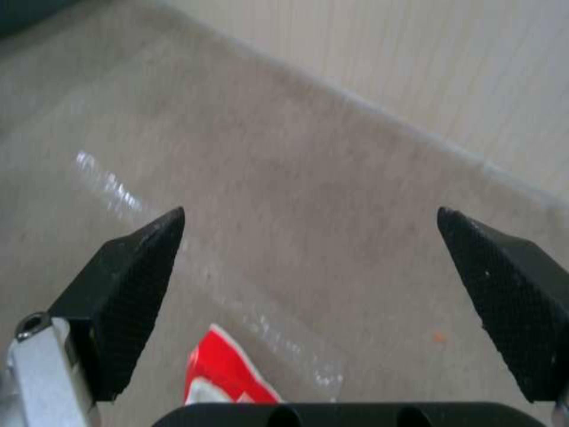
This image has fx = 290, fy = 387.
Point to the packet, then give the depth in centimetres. [228, 370], 35.7 cm
